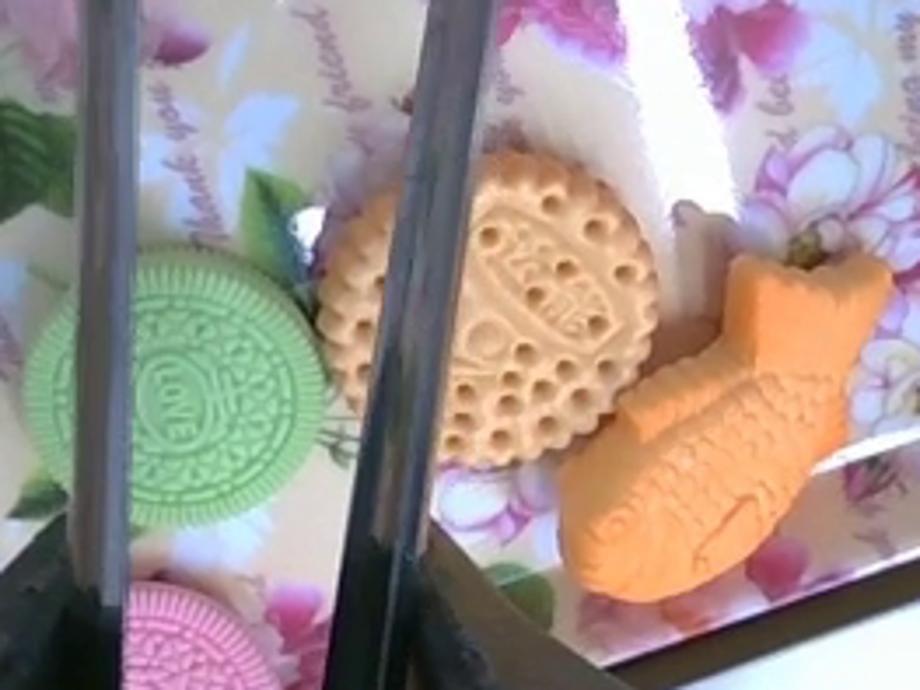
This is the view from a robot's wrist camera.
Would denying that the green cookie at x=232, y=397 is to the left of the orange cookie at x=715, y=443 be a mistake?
Yes
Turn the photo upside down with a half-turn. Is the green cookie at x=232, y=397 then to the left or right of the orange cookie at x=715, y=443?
Right
